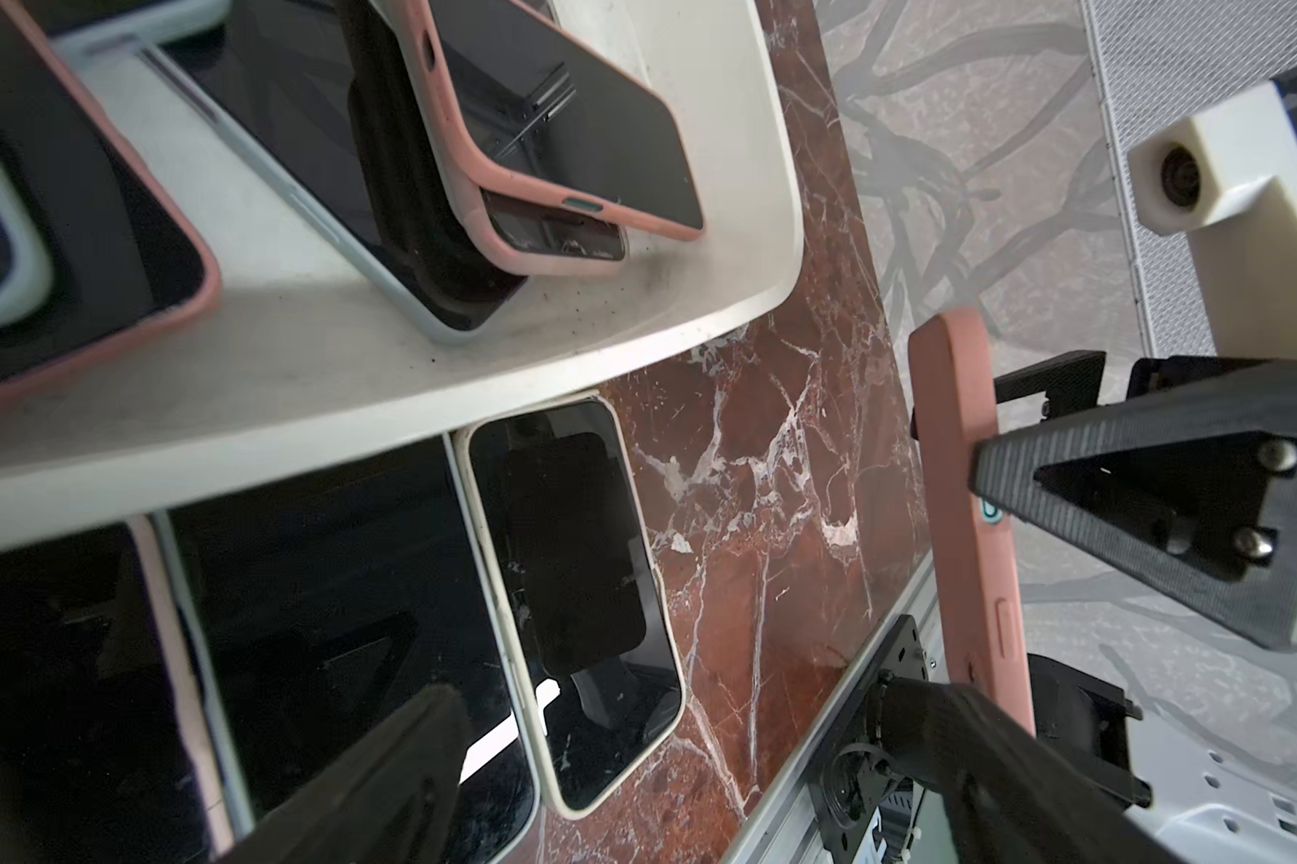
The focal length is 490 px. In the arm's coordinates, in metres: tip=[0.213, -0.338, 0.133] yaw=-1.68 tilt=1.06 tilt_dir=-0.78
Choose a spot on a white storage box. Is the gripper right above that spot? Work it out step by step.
White storage box: pixel (302, 380)
Spot straight below the gripper: (454, 657)
Offset right in the image ~ -0.055 m
Offset up in the image ~ 0.079 m
Image right, in the arm's axes = (cos(yaw), sin(yaw)) = (cos(-1.68), sin(-1.68)) = (-0.109, -0.994)
Image up, in the arm's axes = (-sin(yaw), cos(yaw)) = (0.994, -0.109)
Move = offset right * image right + offset up * image up = -0.055 * (-0.109, -0.994) + 0.079 * (0.994, -0.109) = (0.085, 0.046) m
Goal = tip + move = (0.213, -0.338) + (0.085, 0.046) = (0.298, -0.292) m
Distance to move = sqrt(0.085**2 + 0.046**2) = 0.097 m
Lined up (within 0.02 m)? 0.097 >= 0.02, so no
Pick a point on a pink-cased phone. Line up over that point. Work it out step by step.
Pink-cased phone: pixel (153, 325)
Spot straight below the gripper: (454, 657)
Offset right in the image ~ -0.087 m
Offset up in the image ~ 0.077 m
Image right, in the arm's axes = (cos(yaw), sin(yaw)) = (cos(-1.68), sin(-1.68)) = (-0.109, -0.994)
Image up, in the arm's axes = (-sin(yaw), cos(yaw)) = (0.994, -0.109)
Move = offset right * image right + offset up * image up = -0.087 * (-0.109, -0.994) + 0.077 * (0.994, -0.109) = (0.086, 0.078) m
Goal = tip + move = (0.213, -0.338) + (0.086, 0.078) = (0.299, -0.260) m
Distance to move = sqrt(0.086**2 + 0.078**2) = 0.116 m
Lined up to begin with (within 0.02 m)? 0.116 >= 0.02, so no
